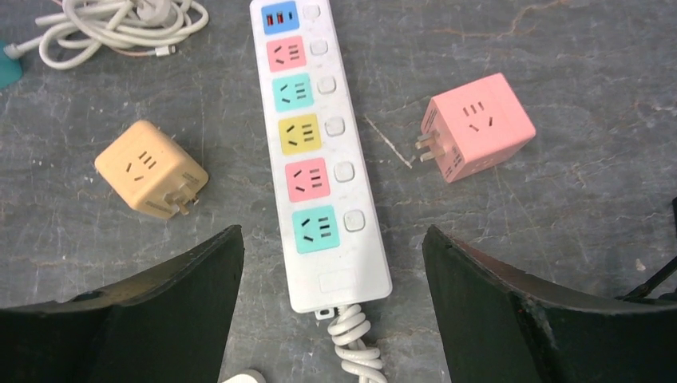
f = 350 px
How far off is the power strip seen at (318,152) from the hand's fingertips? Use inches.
about 6.0 inches

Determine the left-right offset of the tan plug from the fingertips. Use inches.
5.6 inches to the left

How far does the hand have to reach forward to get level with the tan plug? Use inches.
about 4.0 inches

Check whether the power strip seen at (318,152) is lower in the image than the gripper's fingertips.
no

